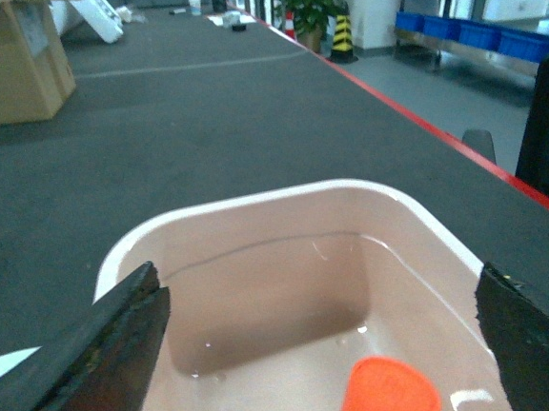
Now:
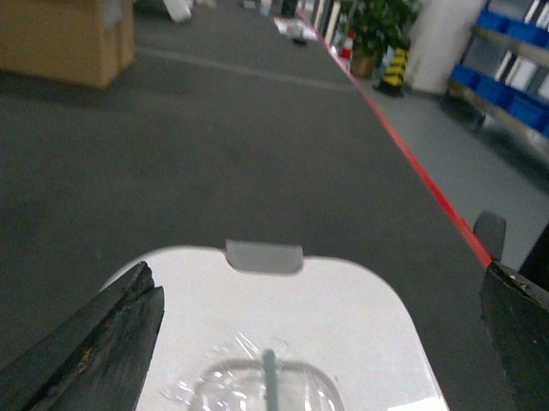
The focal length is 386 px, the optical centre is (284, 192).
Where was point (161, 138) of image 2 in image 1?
[124, 145]
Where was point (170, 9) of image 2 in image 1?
[99, 30]
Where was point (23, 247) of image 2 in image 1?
[6, 281]
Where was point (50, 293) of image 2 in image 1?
[47, 315]
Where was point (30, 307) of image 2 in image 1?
[28, 334]
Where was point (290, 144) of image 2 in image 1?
[256, 115]
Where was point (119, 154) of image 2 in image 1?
[85, 171]
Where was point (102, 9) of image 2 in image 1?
[23, 36]
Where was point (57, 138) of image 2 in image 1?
[16, 174]
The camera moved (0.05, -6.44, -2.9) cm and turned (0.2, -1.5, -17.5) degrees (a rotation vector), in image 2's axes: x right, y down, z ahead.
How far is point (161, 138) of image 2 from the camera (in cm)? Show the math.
Match in image 1: (124, 145)
Lens distortion: small
Without the rotation = (124, 145) rotated by (-0.2, 1.5, 17.5) degrees = (157, 103)
Disparity in y = 103 - 138 = -35 px
Pixels from centre = 103 - 192 = -89 px
Depth = (focal length * move down - pixels from centre * move ahead) / disparity = (386 * (-6.44) - (-89) * (-2.9)) / (-35) = (-2485.84 - 258.1) / (-35) = -2743.94 / (-35) = 78.4 cm
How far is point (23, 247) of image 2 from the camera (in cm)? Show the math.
Match in image 1: (6, 281)
Lens distortion: small
Without the rotation = (6, 281) rotated by (-0.2, 1.5, 17.5) degrees = (7, 196)
Disparity in y = 196 - 247 = -51 px
Pixels from centre = 196 - 192 = 4 px
Depth = (focal length * move down - pixels from centre * move ahead) / disparity = (386 * (-6.44) - 4 * (-2.9)) / (-51) = (-2485.84 - (-11.6)) / (-51) = -2474.24 / (-51) = 48.5 cm
